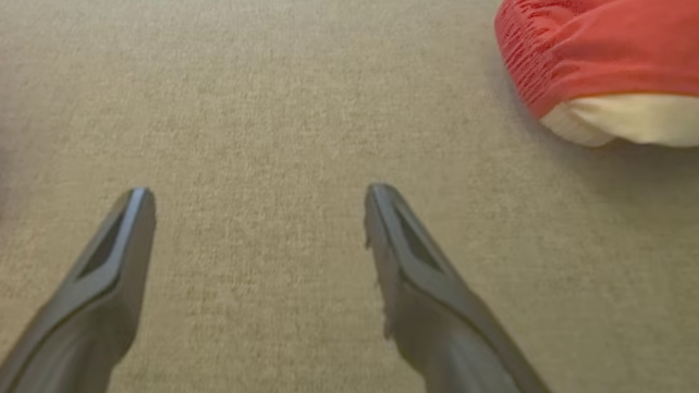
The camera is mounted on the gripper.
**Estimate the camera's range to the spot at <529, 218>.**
19.2 cm from the camera.

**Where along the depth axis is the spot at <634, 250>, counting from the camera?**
Around 18.9 cm.

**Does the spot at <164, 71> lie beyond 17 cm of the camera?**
yes

